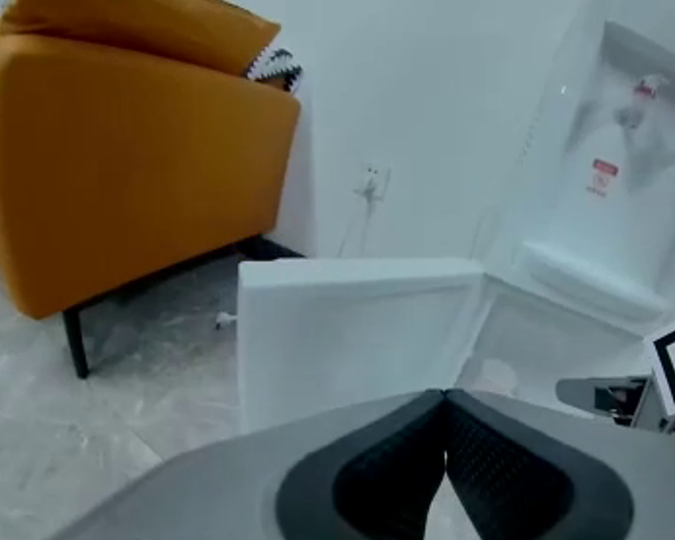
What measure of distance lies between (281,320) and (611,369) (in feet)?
1.573

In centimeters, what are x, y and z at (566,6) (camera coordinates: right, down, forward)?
(45.0, -59.5, 36.5)

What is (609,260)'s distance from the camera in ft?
0.879

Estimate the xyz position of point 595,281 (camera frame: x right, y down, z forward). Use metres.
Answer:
(0.284, 0.019, 0.245)

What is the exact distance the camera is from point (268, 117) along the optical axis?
0.696 m

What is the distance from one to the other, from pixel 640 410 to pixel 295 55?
3.233ft

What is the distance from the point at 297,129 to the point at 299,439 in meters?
0.840

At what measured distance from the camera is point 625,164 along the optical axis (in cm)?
22.5

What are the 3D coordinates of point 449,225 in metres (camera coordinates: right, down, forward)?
(0.268, -0.110, 0.674)

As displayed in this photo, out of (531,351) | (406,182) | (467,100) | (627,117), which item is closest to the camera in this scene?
(627,117)

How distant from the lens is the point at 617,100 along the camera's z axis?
201mm

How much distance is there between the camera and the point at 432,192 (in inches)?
26.29

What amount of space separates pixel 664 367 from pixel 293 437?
0.229 m

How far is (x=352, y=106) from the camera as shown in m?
0.697

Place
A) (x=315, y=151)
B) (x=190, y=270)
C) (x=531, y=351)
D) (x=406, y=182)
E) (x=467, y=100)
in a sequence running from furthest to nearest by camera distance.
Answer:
1. (x=190, y=270)
2. (x=315, y=151)
3. (x=406, y=182)
4. (x=467, y=100)
5. (x=531, y=351)

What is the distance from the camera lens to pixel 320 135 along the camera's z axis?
2.512 ft

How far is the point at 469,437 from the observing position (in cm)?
8.1

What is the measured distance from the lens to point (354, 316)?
29.2cm

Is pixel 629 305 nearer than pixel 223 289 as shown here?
Yes

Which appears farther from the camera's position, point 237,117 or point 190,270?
point 190,270

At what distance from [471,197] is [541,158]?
1.219ft

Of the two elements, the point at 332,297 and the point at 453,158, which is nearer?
the point at 332,297

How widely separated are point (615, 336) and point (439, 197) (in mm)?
487
